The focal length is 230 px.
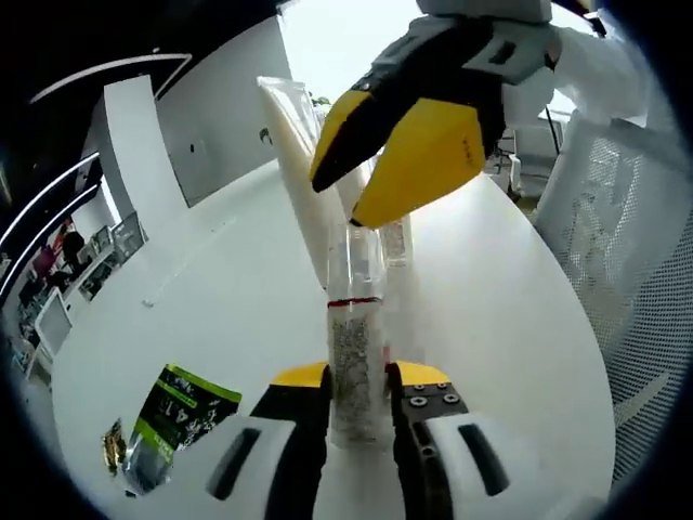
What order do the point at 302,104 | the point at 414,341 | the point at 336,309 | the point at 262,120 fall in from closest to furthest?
1. the point at 336,309
2. the point at 302,104
3. the point at 414,341
4. the point at 262,120

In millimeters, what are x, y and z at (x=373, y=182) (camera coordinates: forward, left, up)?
(64, -7, 23)

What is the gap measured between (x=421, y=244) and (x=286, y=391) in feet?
0.731

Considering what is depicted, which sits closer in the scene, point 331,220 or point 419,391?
point 419,391

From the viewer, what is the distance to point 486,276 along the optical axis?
0.192m

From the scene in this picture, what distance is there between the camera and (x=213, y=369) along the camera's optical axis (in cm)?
16.5

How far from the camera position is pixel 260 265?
11.60 inches

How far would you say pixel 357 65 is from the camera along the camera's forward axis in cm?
172.8

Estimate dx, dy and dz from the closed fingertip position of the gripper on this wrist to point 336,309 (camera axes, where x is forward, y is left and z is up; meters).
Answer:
(-0.027, 0.004, 0.029)

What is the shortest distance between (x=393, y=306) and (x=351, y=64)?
2581 millimetres

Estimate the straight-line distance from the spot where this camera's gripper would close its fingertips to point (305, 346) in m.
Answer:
0.064

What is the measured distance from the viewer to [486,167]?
1.748 m

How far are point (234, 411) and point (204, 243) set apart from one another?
0.413 metres

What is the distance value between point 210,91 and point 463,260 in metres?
3.459

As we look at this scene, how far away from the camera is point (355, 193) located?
0.590ft

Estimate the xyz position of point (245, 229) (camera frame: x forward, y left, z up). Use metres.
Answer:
(0.428, 0.214, 0.062)

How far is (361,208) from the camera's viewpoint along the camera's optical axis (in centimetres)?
6.8

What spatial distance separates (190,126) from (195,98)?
17.21 inches

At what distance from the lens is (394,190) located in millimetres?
62

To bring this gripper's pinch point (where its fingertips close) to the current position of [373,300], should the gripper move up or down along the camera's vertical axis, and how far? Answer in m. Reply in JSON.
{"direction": "up", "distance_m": 0.033}

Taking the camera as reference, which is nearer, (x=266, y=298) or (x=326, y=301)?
(x=326, y=301)

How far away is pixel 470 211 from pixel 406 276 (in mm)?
169

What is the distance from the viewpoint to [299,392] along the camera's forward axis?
0.074 m

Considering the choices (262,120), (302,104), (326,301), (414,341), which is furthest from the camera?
(262,120)

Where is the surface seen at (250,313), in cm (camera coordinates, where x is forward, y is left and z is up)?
(22.0, 10.5, -5.7)

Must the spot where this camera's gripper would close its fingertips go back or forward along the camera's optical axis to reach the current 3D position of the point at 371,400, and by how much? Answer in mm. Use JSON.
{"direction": "back", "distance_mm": 35}

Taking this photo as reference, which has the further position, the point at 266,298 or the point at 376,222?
the point at 266,298
